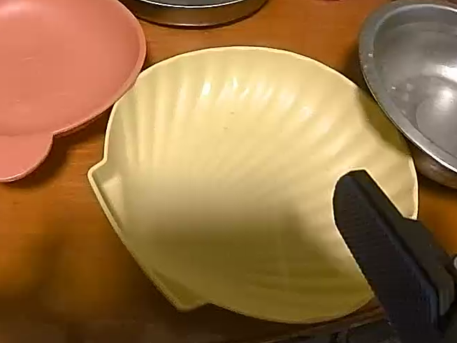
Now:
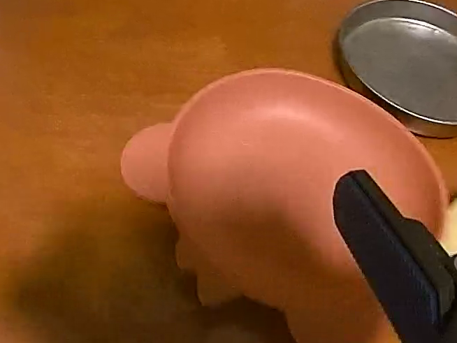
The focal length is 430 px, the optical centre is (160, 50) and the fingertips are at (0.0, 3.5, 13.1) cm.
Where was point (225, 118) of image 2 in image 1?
out of view
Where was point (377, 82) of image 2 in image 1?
out of view
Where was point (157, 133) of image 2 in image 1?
out of view
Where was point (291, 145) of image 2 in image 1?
[25, 32]
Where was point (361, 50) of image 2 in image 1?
out of view
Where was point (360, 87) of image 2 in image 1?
out of view
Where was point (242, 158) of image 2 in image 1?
out of view
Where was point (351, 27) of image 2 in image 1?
out of view
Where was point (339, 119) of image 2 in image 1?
[64, 6]
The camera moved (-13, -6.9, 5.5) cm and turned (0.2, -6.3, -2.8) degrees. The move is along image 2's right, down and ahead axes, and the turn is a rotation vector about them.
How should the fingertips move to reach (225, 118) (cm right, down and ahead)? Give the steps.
Match in image 1: out of view, so can't triangulate
Estimated depth ≈ 24.3 cm
Right of the camera = (x − centre x) × depth ÷ focal length = (225 − 160) × 24.3 ÷ 430 = 3.7 cm
Down from the camera = (y − centre y) × depth ÷ focal length = (118 − 50) × 24.3 ÷ 430 = 3.8 cm
Offset = (right, down, depth) − fingertips = (3.7, 3.8, 24.3) − (0.0, 3.5, 13.1) = (3.7, 0.3, 11.2) cm
Between the fingers? no
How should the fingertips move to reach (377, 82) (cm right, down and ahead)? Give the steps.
Match in image 1: out of view, so can't triangulate
Estimated depth ≈ 27.4 cm
Right of the camera ≈ 15.2 cm
Down from the camera ≈ 2.2 cm
Offset = (right, down, depth) − fingertips = (15.2, 2.2, 27.4) − (0.0, 3.5, 13.1) = (15.2, -1.3, 14.3) cm
Between the fingers? no
